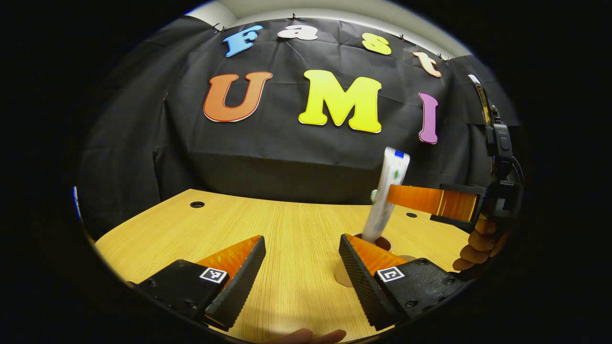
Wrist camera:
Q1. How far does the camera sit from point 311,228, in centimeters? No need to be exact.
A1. 38 centimeters

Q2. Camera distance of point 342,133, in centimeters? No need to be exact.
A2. 53 centimeters

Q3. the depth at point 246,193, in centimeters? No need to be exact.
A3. 56 centimeters

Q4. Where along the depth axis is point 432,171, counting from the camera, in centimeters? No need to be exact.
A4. 57 centimeters

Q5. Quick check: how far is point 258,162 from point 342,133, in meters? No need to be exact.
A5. 0.33 meters

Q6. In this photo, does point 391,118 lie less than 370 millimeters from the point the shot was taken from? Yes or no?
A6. No

